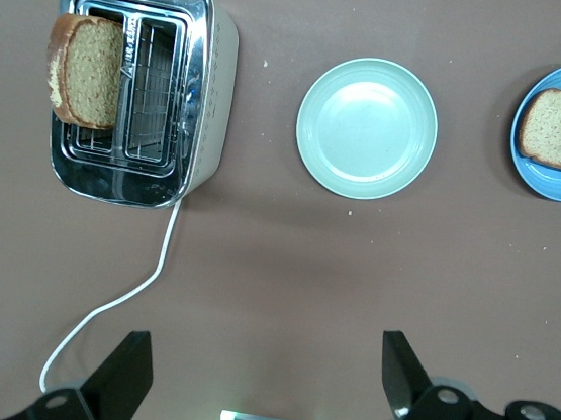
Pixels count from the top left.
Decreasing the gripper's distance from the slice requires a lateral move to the left.
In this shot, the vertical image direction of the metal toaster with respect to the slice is down.
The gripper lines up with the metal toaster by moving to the left.
